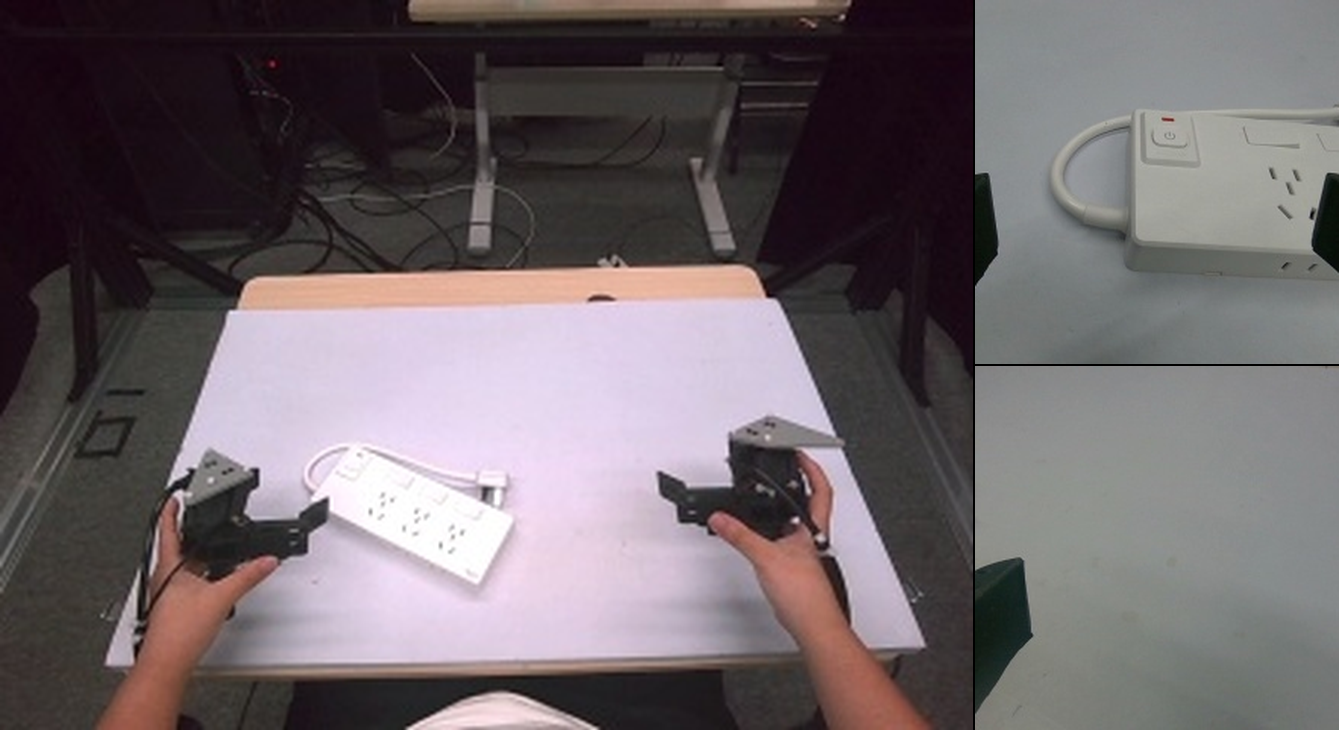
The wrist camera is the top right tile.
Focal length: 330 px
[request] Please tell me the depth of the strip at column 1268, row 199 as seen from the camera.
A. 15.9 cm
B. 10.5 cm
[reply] A. 15.9 cm
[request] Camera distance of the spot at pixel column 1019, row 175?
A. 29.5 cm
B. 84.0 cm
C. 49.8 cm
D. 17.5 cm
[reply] D. 17.5 cm
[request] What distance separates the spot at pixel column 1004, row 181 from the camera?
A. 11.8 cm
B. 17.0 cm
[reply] B. 17.0 cm
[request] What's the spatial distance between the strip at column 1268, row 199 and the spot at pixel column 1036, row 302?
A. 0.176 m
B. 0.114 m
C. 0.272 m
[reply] B. 0.114 m
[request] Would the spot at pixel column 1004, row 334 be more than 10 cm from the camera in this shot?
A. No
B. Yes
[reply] B. Yes
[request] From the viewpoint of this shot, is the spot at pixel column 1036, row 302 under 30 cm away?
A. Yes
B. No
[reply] A. Yes
